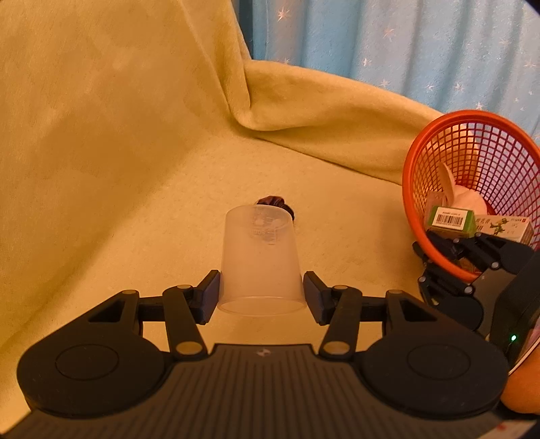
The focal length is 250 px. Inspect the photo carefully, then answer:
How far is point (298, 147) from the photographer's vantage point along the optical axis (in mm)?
503

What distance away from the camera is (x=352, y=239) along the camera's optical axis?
0.340 m

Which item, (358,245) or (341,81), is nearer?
(358,245)

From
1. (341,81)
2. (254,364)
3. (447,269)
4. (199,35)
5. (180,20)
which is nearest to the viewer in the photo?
(254,364)

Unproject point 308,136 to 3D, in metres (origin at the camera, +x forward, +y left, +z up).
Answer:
(0.483, -0.094, 0.154)

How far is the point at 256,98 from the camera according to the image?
484 mm

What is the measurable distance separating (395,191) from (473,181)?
165 millimetres

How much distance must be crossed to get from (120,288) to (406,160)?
0.384 meters

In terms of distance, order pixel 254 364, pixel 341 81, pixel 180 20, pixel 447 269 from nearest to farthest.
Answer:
pixel 254 364, pixel 447 269, pixel 180 20, pixel 341 81

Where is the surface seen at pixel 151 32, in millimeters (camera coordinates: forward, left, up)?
(241, 146, 238)

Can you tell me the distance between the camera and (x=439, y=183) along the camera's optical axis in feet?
0.992

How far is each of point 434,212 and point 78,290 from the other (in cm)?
44.8

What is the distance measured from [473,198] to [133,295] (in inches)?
16.48

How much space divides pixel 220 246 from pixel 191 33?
1.078 ft

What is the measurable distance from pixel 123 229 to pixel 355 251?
0.330m

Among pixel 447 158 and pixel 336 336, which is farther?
pixel 447 158

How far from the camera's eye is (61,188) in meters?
0.207

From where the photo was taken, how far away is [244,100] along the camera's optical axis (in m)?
0.481

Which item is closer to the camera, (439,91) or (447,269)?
(447,269)

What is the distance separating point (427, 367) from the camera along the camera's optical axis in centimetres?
4.5

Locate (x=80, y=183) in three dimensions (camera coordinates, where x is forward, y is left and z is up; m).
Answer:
(0.235, 0.213, 0.034)

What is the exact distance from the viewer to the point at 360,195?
0.417 m

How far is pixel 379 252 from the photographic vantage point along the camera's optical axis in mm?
325
